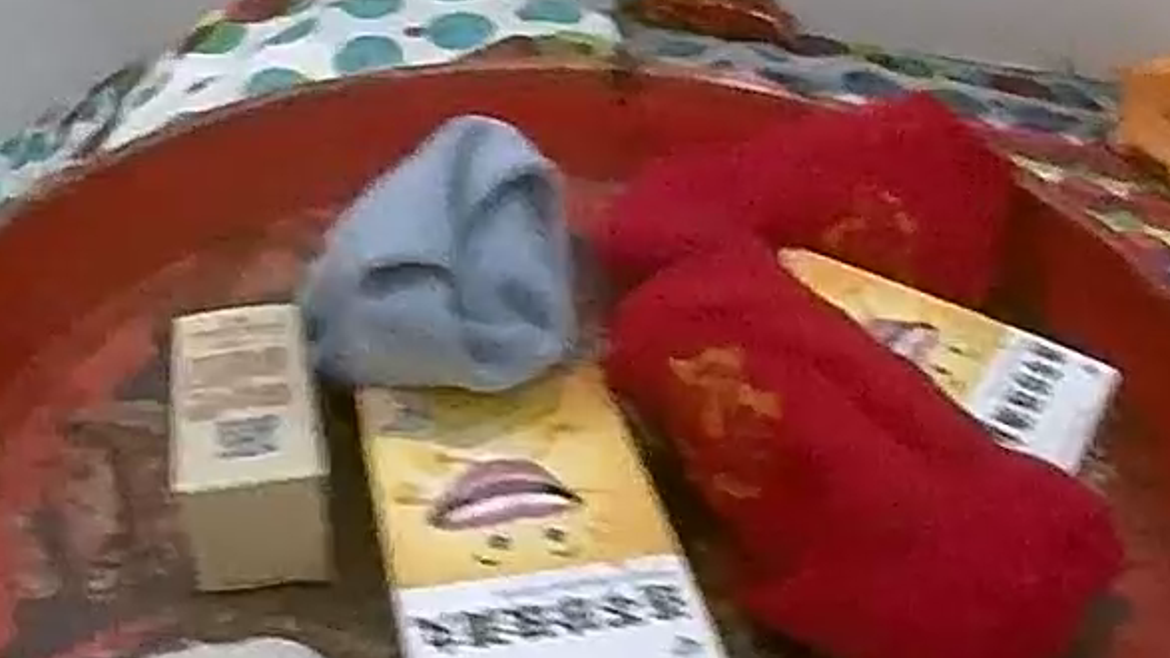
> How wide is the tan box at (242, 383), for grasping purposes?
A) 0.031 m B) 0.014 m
A
